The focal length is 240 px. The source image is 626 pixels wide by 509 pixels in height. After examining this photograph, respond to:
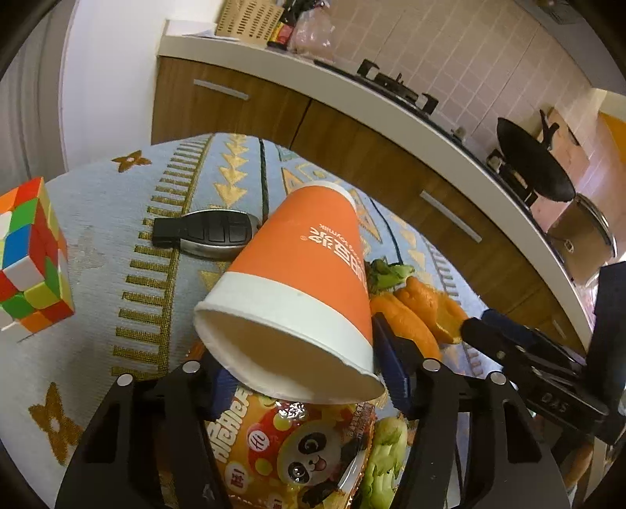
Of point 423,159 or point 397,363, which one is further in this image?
point 423,159

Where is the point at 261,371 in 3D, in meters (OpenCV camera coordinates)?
(-0.021, 0.046, 0.090)

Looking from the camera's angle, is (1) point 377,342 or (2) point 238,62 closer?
(1) point 377,342

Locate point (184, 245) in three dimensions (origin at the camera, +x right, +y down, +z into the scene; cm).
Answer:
(-7.7, -0.8, 12.9)

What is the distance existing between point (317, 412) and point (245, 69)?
0.462 m

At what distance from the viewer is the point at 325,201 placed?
13.1 cm

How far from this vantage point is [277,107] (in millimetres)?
342

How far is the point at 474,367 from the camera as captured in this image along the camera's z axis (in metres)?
0.186

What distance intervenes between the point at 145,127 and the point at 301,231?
2.019 ft

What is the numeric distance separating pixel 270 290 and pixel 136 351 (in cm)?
8.6

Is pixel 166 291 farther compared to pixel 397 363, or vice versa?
pixel 166 291

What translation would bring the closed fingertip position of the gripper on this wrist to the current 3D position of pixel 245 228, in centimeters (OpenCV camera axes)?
(-4.3, -5.5, 1.9)

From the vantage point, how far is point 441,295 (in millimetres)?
180

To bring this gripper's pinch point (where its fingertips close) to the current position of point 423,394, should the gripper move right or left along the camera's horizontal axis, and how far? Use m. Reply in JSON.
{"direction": "right", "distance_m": 0.037}

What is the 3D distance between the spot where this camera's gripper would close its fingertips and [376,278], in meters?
0.059

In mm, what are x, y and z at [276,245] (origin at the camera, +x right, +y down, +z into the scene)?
(-14, -5, 89)

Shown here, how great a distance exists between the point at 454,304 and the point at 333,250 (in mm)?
146

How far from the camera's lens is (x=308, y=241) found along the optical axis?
0.309ft

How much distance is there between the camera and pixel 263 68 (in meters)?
0.294

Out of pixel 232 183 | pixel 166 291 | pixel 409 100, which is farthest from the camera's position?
pixel 409 100

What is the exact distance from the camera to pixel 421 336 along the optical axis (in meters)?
0.141

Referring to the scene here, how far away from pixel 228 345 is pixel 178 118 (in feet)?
1.806

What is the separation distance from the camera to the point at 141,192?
0.452 ft

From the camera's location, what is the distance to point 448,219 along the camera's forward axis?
36.4 centimetres

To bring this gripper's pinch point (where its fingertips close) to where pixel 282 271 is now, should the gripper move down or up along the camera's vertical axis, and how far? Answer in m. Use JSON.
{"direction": "up", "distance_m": 0.031}

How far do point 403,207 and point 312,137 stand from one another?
195mm

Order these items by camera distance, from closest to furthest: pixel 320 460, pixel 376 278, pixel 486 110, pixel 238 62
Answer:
pixel 320 460, pixel 376 278, pixel 238 62, pixel 486 110
